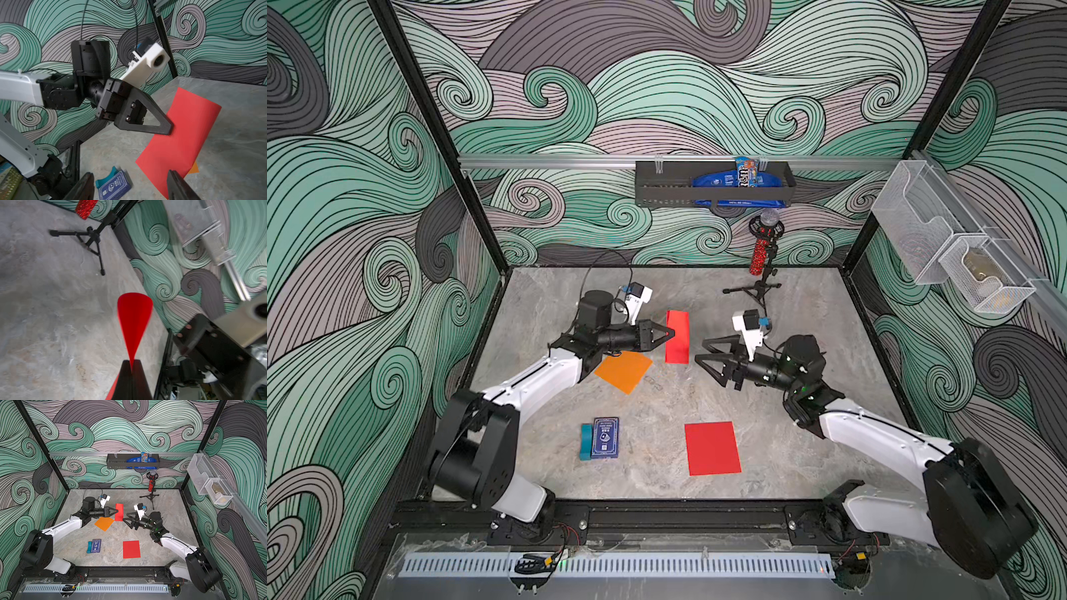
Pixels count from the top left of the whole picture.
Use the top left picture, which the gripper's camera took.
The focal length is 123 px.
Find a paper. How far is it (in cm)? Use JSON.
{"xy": [182, 135], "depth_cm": 14.9}
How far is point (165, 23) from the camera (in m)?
0.675
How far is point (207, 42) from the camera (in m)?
0.526
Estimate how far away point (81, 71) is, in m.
0.223
